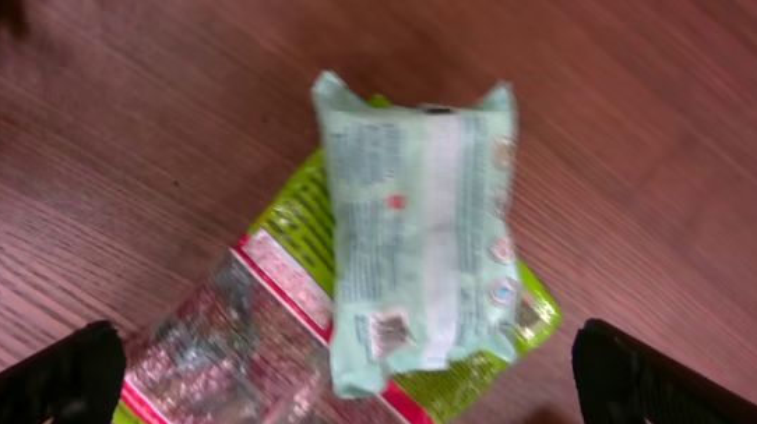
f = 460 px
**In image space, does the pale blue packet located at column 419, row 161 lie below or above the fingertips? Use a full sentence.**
The pale blue packet located at column 419, row 161 appears above the fingertips in the image.

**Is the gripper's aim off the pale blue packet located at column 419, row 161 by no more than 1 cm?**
No.

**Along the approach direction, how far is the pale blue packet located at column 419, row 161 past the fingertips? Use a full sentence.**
Depth-wise, along the approach, the pale blue packet located at column 419, row 161 lies in front of the fingers by 8.2 cm.

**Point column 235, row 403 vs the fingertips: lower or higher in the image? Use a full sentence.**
In the image, point column 235, row 403 appears lower than the fingertips.

